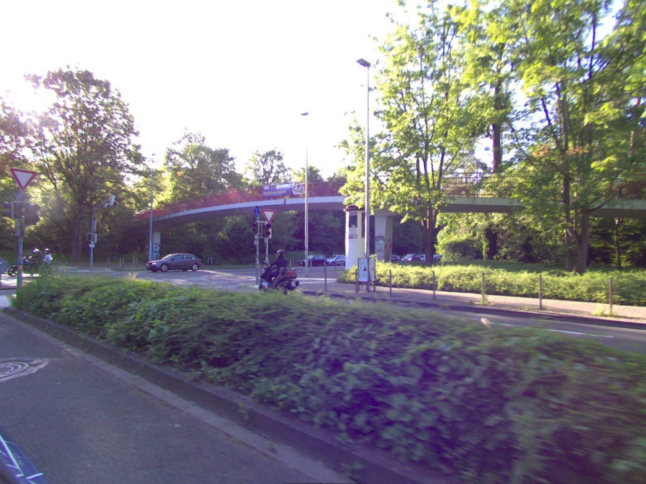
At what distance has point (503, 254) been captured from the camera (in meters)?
29.3

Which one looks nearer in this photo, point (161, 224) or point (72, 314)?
point (72, 314)

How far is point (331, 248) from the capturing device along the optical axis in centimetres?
6255

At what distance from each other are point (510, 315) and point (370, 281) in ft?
17.8

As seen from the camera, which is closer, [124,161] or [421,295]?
[421,295]

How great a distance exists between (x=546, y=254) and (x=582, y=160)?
15658mm

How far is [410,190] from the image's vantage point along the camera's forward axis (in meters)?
20.2

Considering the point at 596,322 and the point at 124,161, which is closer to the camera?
the point at 596,322

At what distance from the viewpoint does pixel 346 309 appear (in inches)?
469

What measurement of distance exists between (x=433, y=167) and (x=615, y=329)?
12990 mm

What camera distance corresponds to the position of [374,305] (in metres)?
12.8

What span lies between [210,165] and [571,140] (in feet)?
173

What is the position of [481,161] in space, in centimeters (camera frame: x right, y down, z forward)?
(1343, -660, 3409)

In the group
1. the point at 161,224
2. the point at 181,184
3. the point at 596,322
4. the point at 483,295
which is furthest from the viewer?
the point at 181,184

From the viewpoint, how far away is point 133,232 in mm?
52461

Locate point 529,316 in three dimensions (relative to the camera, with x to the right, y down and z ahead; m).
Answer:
(5.24, 1.85, 10.26)

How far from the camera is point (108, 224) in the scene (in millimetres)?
50719

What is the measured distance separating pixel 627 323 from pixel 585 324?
79cm

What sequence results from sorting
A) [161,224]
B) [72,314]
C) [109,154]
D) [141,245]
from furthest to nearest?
[141,245], [161,224], [109,154], [72,314]

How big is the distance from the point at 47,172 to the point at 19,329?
32.2 m

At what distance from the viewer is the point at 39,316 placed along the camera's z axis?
8191 millimetres

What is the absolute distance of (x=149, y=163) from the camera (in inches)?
1718

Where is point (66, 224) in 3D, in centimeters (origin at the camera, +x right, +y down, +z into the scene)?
(-2644, -175, 4147)
